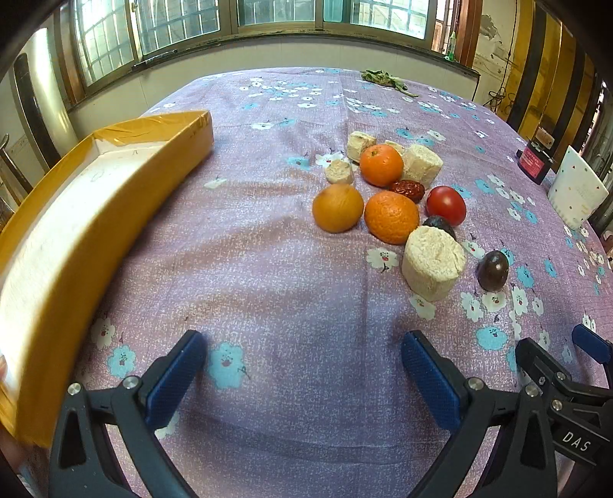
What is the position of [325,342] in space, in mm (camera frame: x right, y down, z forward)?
(11, 39, 111)

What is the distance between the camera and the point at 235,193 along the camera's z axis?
0.17 m

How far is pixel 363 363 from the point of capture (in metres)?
0.10

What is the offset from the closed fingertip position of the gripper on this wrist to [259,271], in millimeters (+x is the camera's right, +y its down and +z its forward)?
(-24, -31, 3)

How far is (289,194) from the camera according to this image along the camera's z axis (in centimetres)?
16.8

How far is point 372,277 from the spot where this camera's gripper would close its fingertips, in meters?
0.05

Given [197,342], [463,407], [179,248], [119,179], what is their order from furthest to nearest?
[119,179], [179,248], [197,342], [463,407]

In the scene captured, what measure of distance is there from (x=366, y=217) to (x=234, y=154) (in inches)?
5.83

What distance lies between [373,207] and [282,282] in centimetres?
6.8

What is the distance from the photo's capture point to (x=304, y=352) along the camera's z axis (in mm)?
109

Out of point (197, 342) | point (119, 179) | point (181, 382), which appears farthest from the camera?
point (119, 179)

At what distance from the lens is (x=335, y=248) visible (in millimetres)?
142

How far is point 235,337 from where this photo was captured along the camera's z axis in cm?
11.2

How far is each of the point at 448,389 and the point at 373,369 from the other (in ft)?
0.15

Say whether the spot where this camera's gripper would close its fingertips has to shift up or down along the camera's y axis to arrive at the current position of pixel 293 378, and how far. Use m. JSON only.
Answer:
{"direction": "down", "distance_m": 0.019}

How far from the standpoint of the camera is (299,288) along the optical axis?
12.7cm

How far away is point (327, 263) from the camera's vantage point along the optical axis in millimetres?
137

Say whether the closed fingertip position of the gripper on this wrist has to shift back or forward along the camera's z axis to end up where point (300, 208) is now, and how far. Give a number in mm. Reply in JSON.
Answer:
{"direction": "forward", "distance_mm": 29}

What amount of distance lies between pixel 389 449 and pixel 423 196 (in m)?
0.18

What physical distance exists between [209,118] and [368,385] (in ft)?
0.79

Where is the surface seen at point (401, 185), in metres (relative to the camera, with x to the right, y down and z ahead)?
(0.074, -0.059, 0.159)

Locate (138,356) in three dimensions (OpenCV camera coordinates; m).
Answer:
(-0.093, 0.053, 0.102)

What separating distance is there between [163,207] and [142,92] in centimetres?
151.6

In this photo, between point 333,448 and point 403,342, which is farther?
point 403,342

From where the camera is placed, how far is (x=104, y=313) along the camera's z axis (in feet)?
0.38

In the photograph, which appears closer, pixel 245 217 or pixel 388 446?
pixel 388 446
